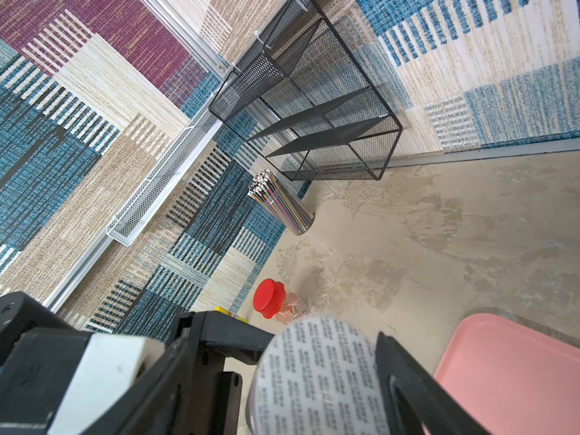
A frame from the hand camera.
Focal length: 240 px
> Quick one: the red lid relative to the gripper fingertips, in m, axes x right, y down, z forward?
(-0.028, 0.094, 0.389)
